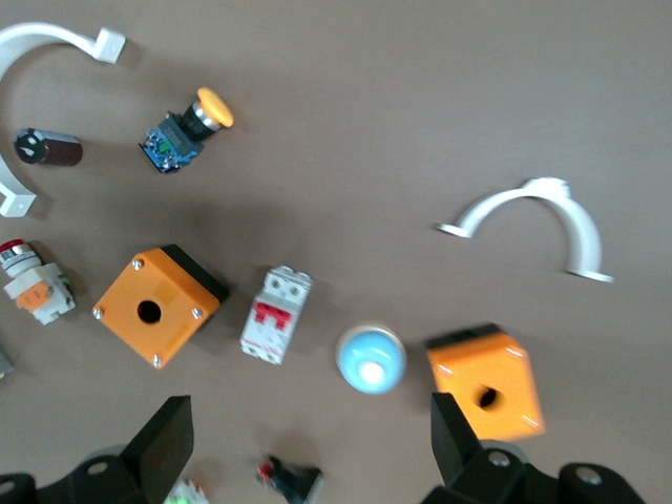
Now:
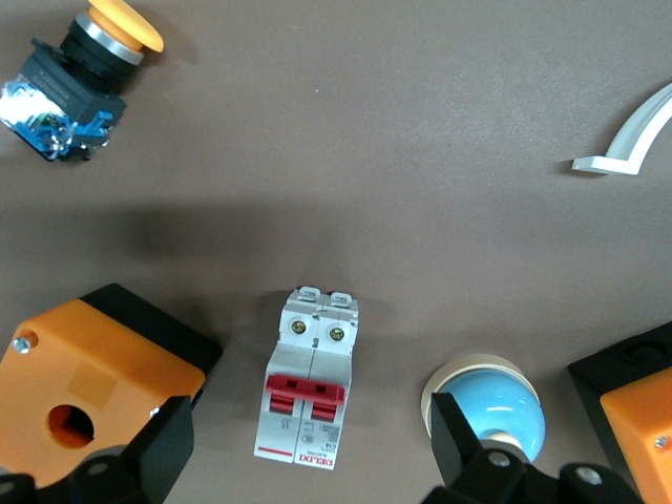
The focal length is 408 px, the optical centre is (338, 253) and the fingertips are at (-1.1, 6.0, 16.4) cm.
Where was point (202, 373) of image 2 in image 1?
[218, 302]
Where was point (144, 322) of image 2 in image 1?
[190, 268]
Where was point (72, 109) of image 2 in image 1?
[180, 149]
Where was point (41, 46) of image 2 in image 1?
[171, 115]
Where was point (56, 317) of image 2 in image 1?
[152, 254]
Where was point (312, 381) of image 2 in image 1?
[277, 308]
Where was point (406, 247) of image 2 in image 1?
[344, 254]
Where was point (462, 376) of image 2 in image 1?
[363, 332]
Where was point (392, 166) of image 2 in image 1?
[343, 208]
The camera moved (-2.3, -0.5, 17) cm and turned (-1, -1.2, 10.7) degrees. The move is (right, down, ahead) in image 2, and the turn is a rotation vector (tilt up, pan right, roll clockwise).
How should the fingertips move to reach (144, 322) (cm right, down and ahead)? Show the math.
Match in image 1: (190, 268)
Lens distortion: small
Corrected for the turn = (190, 268) rotated by (1, 1.2, -10.7) degrees = (204, 287)
Parallax in x = 204 − 144 = 60 px
Pixels from centre = 204 − 338 = -134 px
Depth = (focal length × move right − pixels from centre × move ahead) / parallax = (408 × (-2.3) − (-134) × 17) / 60 = (-938.4 − (-2278)) / 60 = 1339.6 / 60 = 22.3 cm
Right of the camera = (x − centre x) × depth / focal length = (144 − 338) × 22.3 / 408 = -10.6 cm
Down from the camera = (y − centre y) × depth / focal length = (322 − 253) × 22.3 / 408 = 3.8 cm
From the fingertips = (right, down, depth) − fingertips = (-10.6, 3.8, 22.3) − (-1.1, 6.0, 16.4) = (-9.5, -2.2, 5.9) cm
Would closing now pinch that exact spot? no
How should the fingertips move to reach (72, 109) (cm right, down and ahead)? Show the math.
Match in image 1: (180, 149)
Lens distortion: small
Corrected for the turn = (180, 149) rotated by (1, 1.2, -10.7) degrees = (172, 173)
Parallax in x = 172 − 72 = 100 px
Pixels from centre = 172 − 338 = -166 px
Depth = (focal length × move right − pixels from centre × move ahead) / parallax = (408 × (-2.3) − (-166) × 17) / 100 = (-938.4 − (-2822)) / 100 = 1883.6 / 100 = 18.8 cm
Right of the camera ≈ -12.4 cm
Down from the camera ≈ -6.7 cm
From the fingertips = (right, down, depth) − fingertips = (-12.4, -6.7, 18.8) − (-1.1, 6.0, 16.4) = (-11.3, -12.7, 2.4) cm
Would closing now pinch that exact spot? no
